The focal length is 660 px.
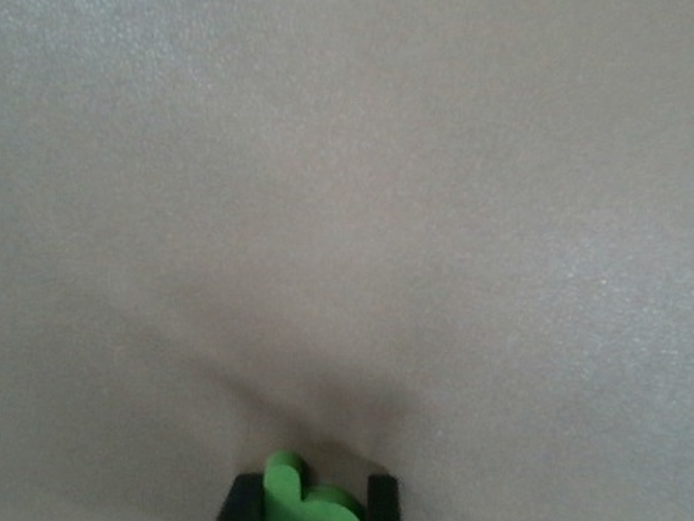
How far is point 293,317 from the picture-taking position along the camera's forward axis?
14.9 cm

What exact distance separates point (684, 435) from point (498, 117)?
0.09m

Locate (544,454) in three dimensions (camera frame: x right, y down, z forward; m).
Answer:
(0.047, 0.047, 0.155)

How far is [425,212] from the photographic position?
0.15 metres

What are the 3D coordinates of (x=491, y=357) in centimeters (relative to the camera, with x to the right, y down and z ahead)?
(3.4, 2.3, 15.1)

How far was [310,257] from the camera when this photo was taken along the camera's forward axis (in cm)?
14.8

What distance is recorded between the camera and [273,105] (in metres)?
0.14

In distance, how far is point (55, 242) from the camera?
0.480 ft

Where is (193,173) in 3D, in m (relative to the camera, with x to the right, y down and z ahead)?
(-0.033, -0.019, 0.145)

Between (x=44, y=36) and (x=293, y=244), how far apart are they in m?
0.07

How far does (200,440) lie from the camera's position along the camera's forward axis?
5.99 inches

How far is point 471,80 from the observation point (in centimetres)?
14.4

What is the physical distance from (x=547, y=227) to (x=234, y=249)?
71mm

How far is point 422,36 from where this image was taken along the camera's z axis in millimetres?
143

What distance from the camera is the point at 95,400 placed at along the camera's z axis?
0.15 m

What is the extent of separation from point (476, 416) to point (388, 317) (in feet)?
0.10

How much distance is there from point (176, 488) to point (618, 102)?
0.13m

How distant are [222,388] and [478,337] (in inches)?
2.37
